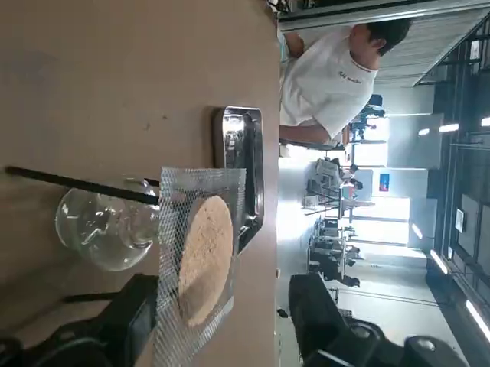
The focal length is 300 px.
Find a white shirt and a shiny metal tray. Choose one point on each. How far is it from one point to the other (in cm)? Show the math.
White shirt: at (325, 88), depth ≈ 138.2 cm
Shiny metal tray: at (237, 125), depth ≈ 57.1 cm
Difference across the image ≈ 51.7 cm
Depth difference = 138.2 − 57.1 = 81.1 cm
Total distance = √(difference across the image² + depth difference²) = √(51.7² + 81.1²) = 96.2 cm
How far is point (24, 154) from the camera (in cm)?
20.4
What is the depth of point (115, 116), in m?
0.28
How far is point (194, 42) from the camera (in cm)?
40.8
